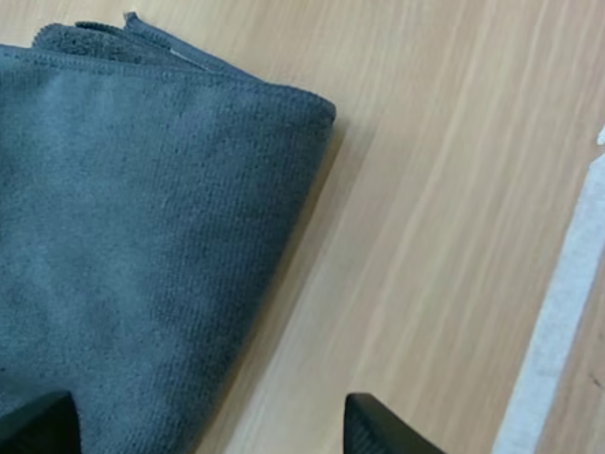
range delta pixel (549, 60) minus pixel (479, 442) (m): 0.030
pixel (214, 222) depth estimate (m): 0.203
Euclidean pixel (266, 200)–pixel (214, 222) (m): 0.022
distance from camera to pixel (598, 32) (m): 0.206
